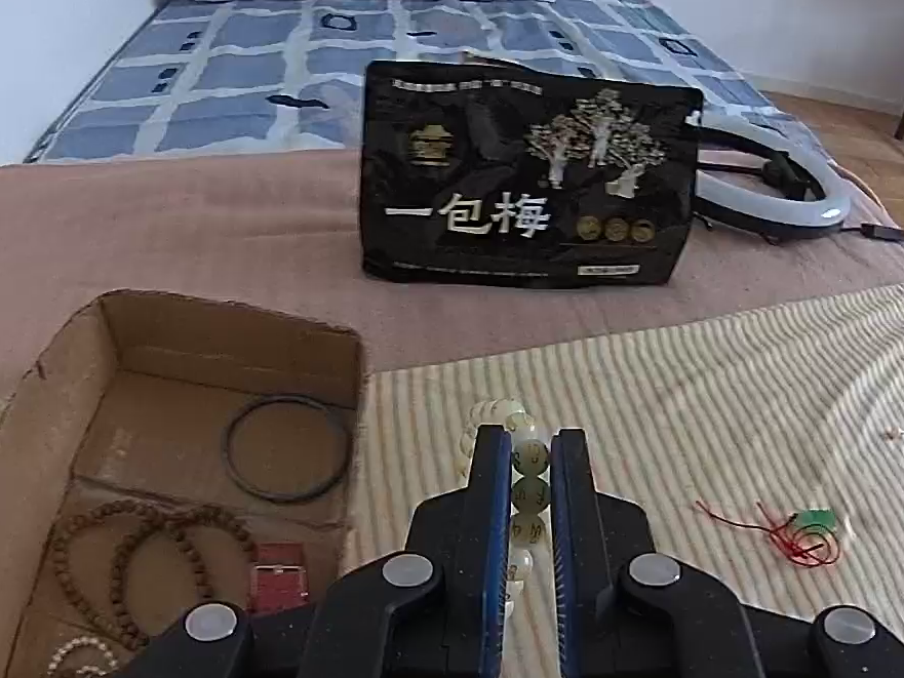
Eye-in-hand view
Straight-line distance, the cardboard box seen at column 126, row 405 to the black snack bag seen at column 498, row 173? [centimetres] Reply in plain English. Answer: As the crow flies, the cardboard box seen at column 126, row 405 to the black snack bag seen at column 498, row 173 is 28.1cm.
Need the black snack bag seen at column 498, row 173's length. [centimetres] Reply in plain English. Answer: The object referred to as the black snack bag seen at column 498, row 173 is roughly 23.1cm long.
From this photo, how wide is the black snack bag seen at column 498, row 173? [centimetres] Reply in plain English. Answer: Side to side, the width of the black snack bag seen at column 498, row 173 is about 15.2cm.
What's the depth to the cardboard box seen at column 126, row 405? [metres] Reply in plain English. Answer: The depth of the cardboard box seen at column 126, row 405 is 0.306m.
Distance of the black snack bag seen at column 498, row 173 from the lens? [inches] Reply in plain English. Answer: From the viewpoint of this photo, the black snack bag seen at column 498, row 173 is 16.7in away.
